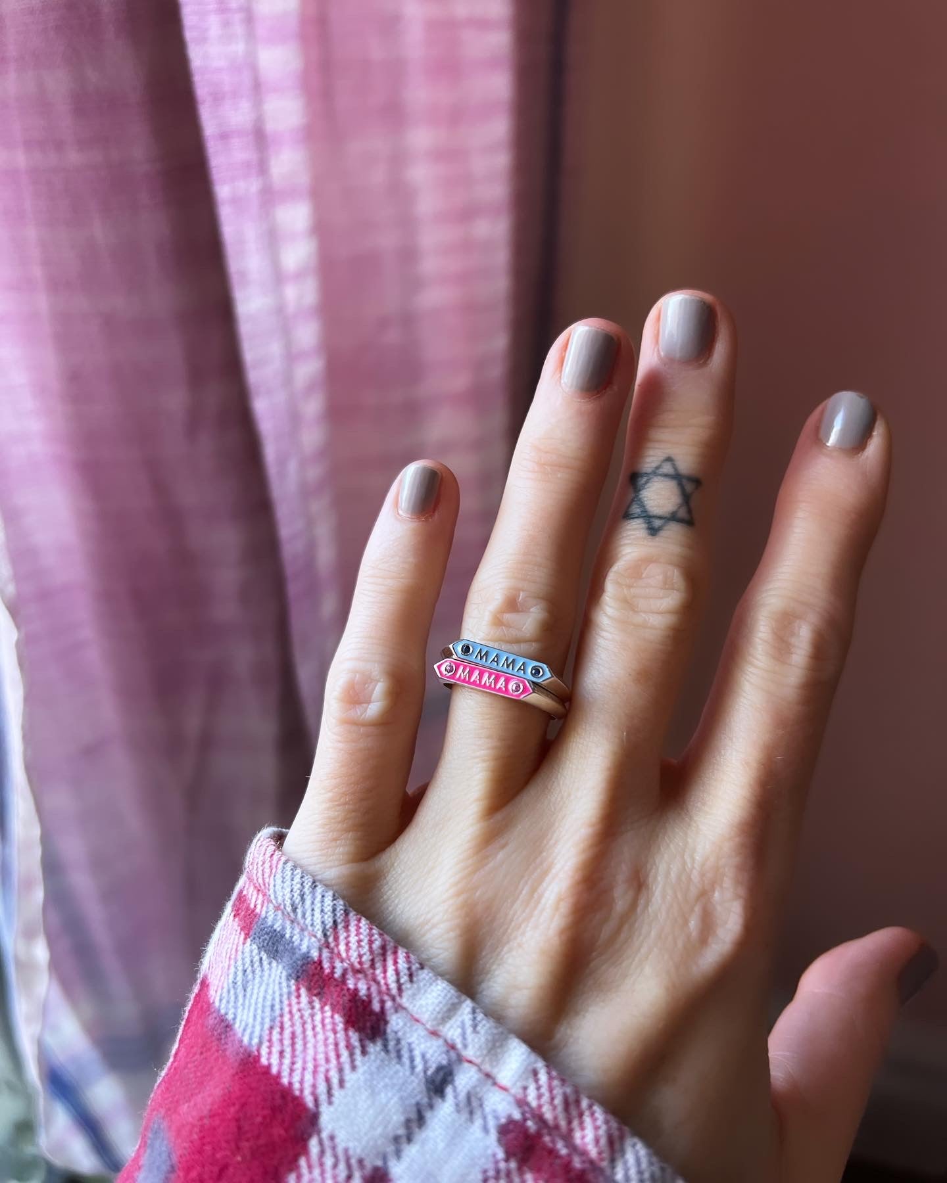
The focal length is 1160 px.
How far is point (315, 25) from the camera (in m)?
0.193
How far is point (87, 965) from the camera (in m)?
0.246
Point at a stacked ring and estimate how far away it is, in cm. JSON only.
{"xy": [503, 675], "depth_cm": 18.1}
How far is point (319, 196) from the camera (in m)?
0.204
